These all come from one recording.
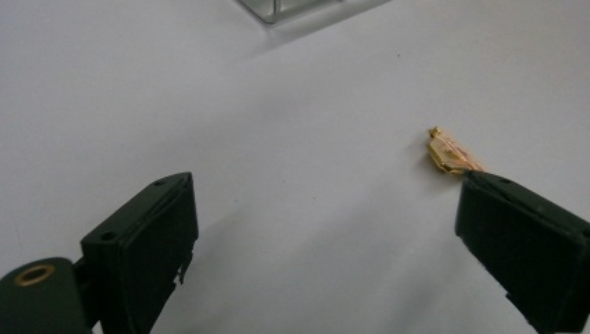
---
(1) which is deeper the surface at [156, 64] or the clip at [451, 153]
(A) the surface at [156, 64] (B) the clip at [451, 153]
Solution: (A)
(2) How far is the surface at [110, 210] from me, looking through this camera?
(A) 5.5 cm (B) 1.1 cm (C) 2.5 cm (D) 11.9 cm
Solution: (D)
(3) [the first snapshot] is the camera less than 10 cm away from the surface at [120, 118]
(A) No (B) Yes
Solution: (A)
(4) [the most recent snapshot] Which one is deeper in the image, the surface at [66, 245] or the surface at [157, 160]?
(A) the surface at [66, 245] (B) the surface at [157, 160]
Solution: (B)
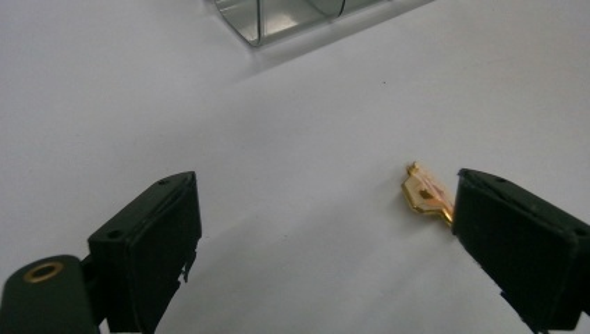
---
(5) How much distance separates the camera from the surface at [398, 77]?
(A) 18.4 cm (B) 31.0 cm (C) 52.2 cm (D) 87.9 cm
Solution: (A)
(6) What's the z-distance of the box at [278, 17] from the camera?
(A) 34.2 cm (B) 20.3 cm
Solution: (B)
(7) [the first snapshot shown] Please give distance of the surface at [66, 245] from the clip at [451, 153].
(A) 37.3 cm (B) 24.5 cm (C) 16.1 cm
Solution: (C)
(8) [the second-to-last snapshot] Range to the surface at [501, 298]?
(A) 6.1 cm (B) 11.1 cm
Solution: (B)
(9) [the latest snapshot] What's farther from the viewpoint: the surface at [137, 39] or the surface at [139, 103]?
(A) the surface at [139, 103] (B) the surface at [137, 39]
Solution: (B)
